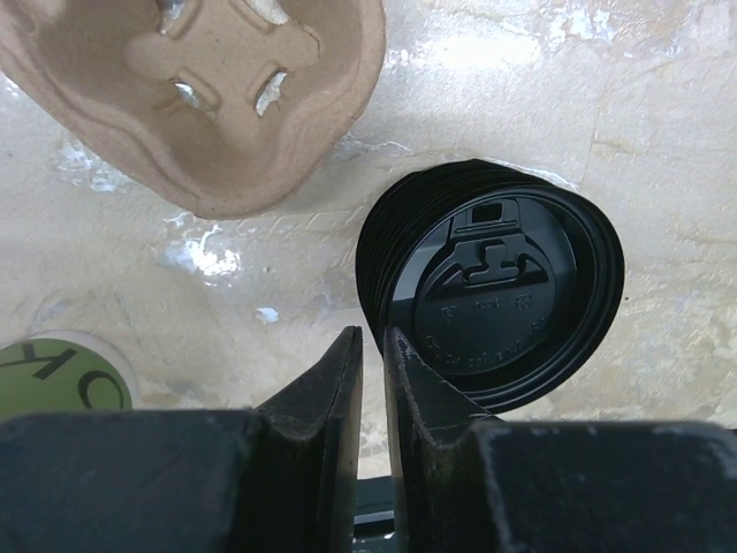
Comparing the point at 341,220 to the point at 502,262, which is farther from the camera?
the point at 341,220

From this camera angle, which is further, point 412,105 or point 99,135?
point 412,105

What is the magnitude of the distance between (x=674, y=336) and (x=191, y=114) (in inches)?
10.53

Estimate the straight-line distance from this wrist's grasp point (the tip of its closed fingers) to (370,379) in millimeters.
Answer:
95

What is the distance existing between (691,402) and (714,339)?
0.137 feet

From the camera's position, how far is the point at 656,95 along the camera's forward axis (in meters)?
0.205

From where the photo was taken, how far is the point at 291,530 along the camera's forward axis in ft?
0.181

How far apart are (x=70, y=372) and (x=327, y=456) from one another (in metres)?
0.166

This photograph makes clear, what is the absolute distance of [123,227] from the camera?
200 millimetres

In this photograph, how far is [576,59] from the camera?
0.644 feet

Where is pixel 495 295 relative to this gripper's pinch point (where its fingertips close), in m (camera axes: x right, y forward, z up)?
(0.046, 0.020, 0.013)

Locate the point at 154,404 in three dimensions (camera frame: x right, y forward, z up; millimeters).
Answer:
(-114, 231, -62)

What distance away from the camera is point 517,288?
0.170m

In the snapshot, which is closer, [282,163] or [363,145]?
[282,163]

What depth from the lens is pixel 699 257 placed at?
0.771ft

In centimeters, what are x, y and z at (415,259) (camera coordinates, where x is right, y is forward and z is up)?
(1.3, 15.4, 0.8)

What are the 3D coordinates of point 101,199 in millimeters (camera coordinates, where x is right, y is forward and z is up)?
(-120, 195, 36)

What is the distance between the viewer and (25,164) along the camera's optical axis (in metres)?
0.188

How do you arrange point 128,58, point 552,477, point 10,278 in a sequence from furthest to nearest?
point 10,278 → point 128,58 → point 552,477

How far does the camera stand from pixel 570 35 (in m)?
0.193

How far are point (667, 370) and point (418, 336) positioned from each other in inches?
7.03

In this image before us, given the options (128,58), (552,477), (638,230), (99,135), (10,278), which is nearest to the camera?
(552,477)

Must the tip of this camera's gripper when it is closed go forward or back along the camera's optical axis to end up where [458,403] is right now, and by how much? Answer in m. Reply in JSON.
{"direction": "back", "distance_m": 0.066}

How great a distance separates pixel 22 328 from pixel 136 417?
0.231 metres

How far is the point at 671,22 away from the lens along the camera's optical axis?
0.642 ft

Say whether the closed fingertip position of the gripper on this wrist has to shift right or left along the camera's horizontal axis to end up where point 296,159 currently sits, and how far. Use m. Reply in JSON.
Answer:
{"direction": "left", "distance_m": 0.027}

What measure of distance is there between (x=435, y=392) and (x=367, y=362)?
0.480ft
